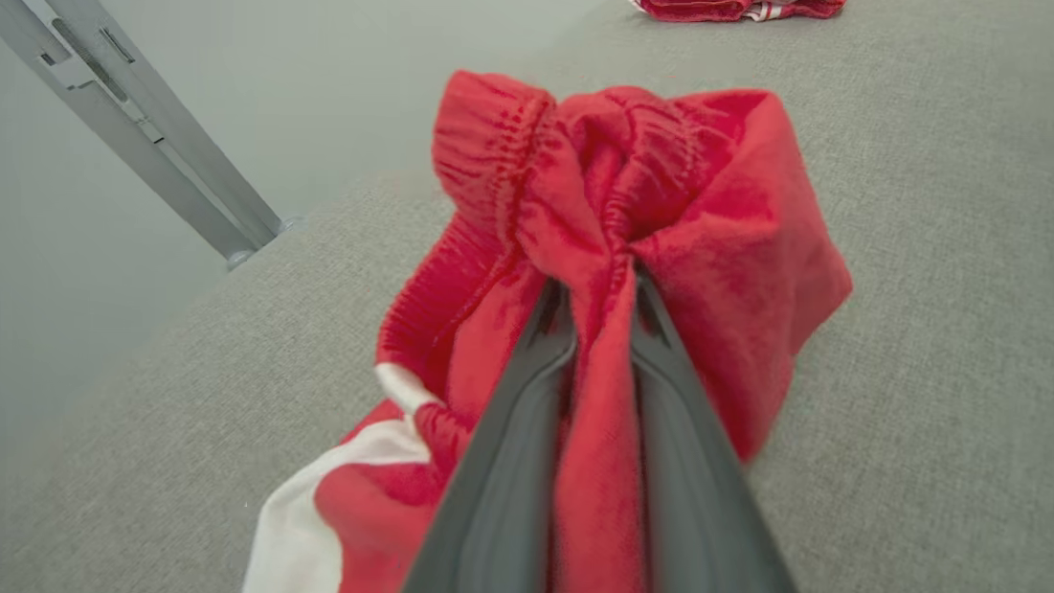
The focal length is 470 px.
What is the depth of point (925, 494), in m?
0.14
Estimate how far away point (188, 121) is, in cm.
50.6
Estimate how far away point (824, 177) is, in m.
0.24
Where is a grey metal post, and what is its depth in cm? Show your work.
Pixel: (123, 87)
Opposite edges: (79, 117), (148, 60)
Size in pixels = √((148 − 79)² + (117 − 60)²) = 89 px
Actual size ≈ 8.7 cm
Distance = focal length × actual size ÷ size in pixels = 470 × 8.7 ÷ 89 = 45.9 cm
